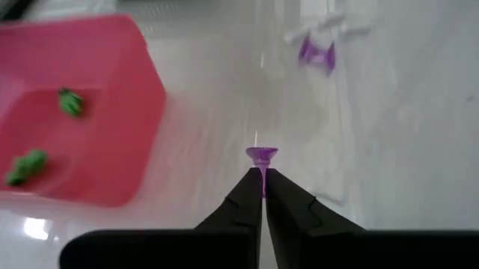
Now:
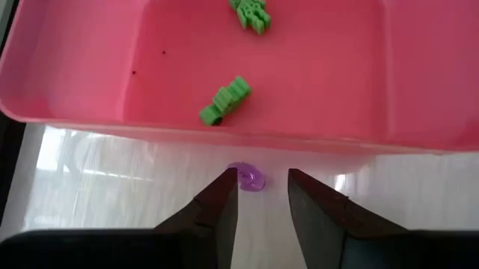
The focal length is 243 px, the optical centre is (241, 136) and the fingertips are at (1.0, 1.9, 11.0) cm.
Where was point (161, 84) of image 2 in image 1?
out of view
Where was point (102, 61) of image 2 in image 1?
out of view
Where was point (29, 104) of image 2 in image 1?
out of view
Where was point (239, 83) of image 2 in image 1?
[34, 154]
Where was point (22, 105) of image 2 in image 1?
out of view
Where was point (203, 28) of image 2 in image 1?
[44, 114]
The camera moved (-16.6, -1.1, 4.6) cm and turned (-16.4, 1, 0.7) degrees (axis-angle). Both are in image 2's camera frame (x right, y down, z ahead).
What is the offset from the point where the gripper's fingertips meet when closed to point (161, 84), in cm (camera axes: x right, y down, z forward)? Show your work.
Same point in image 1: out of view, so can't triangulate
Depth ≈ 15.9 cm
Right of the camera = (x − centre x) × depth / focal length = (161 − 241) × 15.9 / 243 = -5.2 cm
Down from the camera = (y − centre y) × depth / focal length = (84 − 136) × 15.9 / 243 = -3.4 cm
Offset = (right, down, depth) − fingertips = (-5.2, -3.4, 15.9) − (1.0, 1.9, 11.0) = (-6.2, -5.3, 4.9) cm
Between the fingers? no
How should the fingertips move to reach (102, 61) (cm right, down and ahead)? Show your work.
Same point in image 1: out of view, so can't triangulate
Depth ≈ 14.1 cm
Right of the camera = (x − centre x) × depth / focal length = (102 − 241) × 14.1 / 243 = -8.1 cm
Down from the camera = (y − centre y) × depth / focal length = (61 − 136) × 14.1 / 243 = -4.4 cm
Offset = (right, down, depth) − fingertips = (-8.1, -4.4, 14.1) − (1.0, 1.9, 11.0) = (-9.1, -6.3, 3.1) cm
Between the fingers? no
